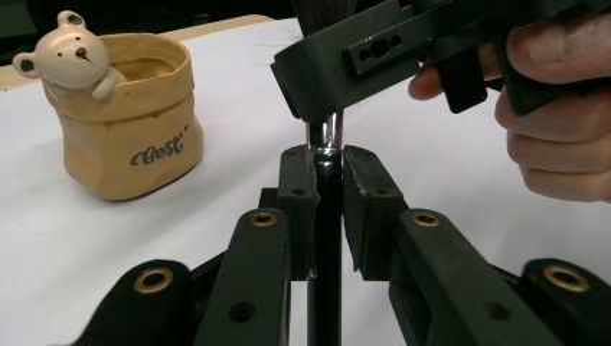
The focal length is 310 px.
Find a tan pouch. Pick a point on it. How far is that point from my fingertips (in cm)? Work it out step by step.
Where the fingertips would meet: at (333, 191), depth ~ 11.2 cm
Tan pouch: at (133, 133), depth ~ 16.6 cm
Forward = object depth - fingertip depth = 16.6 - 11.2 = 5.4 cm
Right of the fingertips ~ -10.2 cm
Down from the fingertips ~ -2.8 cm
Straight-line distance = sqrt(forward**2 + right**2 + down**2) = sqrt(5.4**2 + (-10.2)**2 + (-2.8)**2) = 11.9 cm
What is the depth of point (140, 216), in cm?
18.8
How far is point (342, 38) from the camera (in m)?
0.09
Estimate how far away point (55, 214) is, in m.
0.18
